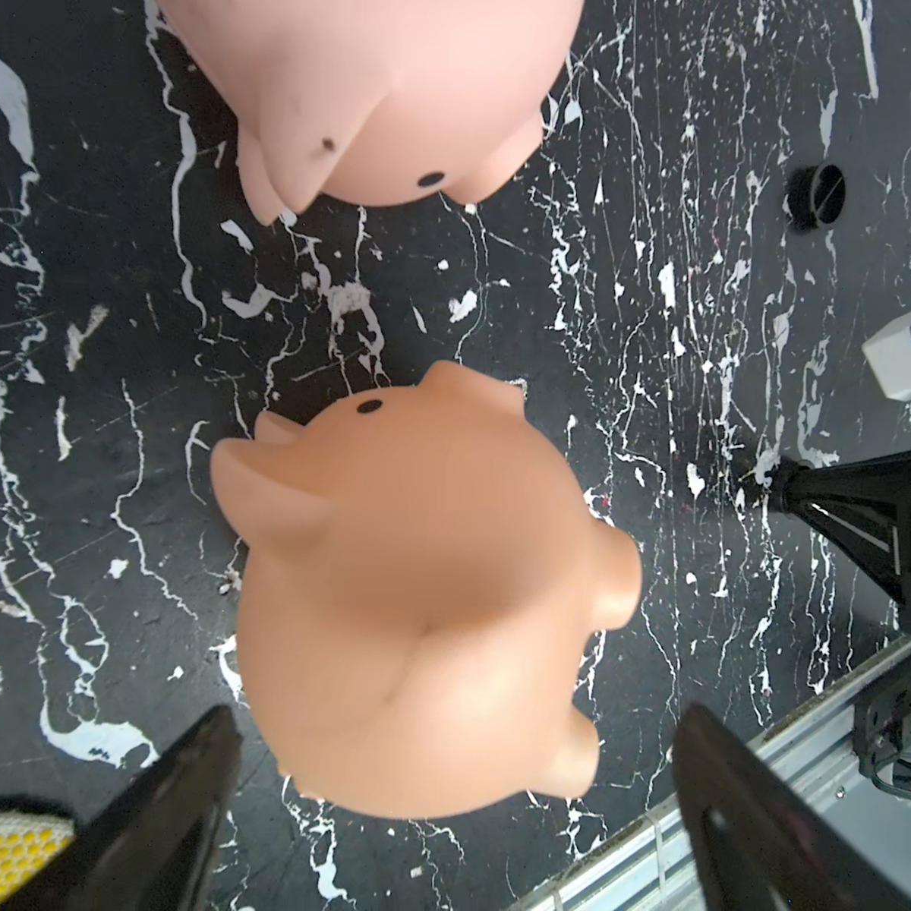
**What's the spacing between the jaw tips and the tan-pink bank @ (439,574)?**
It's 3.0 centimetres.

